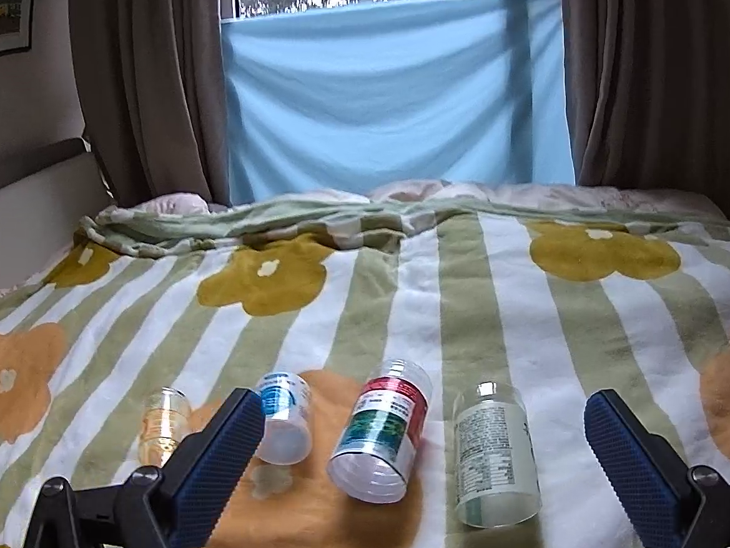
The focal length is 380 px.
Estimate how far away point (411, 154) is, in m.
1.111
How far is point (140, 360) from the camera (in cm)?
43.5
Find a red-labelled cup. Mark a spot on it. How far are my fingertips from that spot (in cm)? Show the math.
Where the fingertips would meet: pixel (424, 389), depth ≈ 12.9 cm
Red-labelled cup: pixel (381, 430), depth ≈ 26.5 cm
Forward = object depth − fingertip depth = 26.5 − 12.9 = 13.6 cm
Right of the fingertips ≈ -3.0 cm
Down from the fingertips ≈ 7.0 cm
Straight-line distance = √(forward² + right² + down²) = √(13.6² + (-3.0)² + 7.0²) = 15.6 cm
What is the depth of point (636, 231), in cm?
65.1
